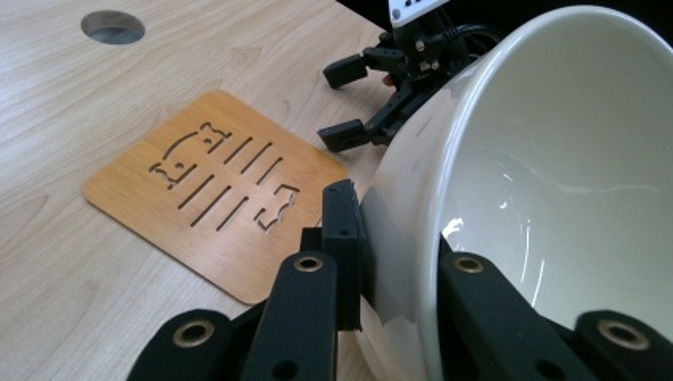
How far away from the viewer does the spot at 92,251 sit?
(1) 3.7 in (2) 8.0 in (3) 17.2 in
(2)

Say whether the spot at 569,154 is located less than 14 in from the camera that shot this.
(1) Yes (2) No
(1)

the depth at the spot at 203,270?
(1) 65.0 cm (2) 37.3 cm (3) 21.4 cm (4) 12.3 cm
(3)

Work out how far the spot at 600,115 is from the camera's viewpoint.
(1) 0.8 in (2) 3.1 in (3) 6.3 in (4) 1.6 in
(3)

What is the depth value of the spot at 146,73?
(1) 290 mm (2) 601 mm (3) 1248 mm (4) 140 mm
(1)

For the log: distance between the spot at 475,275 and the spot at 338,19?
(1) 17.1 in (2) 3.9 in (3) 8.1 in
(1)

